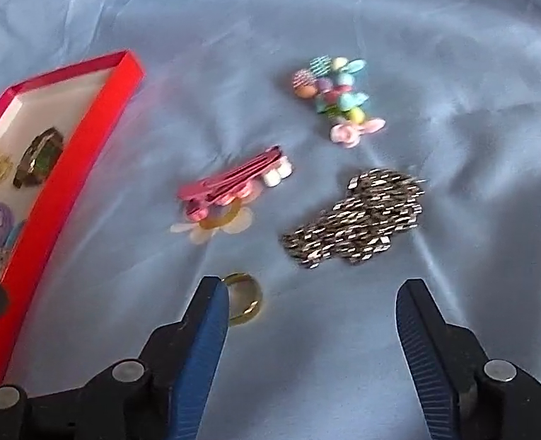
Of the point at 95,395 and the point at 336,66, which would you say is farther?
the point at 336,66

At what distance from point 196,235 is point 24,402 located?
149 mm

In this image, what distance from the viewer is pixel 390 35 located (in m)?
0.228

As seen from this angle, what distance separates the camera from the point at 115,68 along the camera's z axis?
1.146ft

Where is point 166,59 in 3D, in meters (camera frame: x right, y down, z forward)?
(-0.091, -0.135, 0.346)

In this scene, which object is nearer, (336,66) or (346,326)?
(346,326)

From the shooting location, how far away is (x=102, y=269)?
8.99 inches

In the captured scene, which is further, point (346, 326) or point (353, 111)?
point (353, 111)

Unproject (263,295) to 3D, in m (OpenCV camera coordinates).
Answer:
(-0.003, 0.031, 0.178)

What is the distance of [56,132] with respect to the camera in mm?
335

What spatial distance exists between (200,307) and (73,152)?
229mm

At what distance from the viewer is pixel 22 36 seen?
22.27 inches

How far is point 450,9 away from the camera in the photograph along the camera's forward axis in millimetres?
215

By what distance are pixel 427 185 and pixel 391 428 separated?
100mm

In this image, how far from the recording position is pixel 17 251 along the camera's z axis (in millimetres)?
245

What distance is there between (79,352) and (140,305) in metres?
0.043

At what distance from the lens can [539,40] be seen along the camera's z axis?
0.583 feet

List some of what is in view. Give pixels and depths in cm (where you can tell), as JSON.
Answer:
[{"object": "pink hair clip", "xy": [233, 180], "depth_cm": 22.0}, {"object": "silver chain", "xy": [360, 219]}, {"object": "red box", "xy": [45, 228], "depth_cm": 26.4}, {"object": "gold ring", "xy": [245, 297]}]
